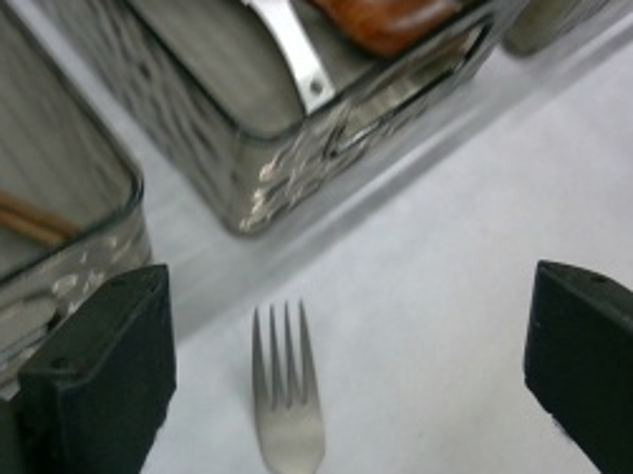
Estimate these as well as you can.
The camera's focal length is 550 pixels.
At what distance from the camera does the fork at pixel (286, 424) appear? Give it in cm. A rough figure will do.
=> 19 centimetres
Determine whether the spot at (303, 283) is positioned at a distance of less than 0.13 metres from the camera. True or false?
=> False
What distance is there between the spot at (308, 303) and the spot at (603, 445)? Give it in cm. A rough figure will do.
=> 14 centimetres
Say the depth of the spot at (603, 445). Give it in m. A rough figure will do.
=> 0.08 metres
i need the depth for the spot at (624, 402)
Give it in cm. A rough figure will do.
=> 8 centimetres
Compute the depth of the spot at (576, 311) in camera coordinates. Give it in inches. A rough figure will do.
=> 3 inches
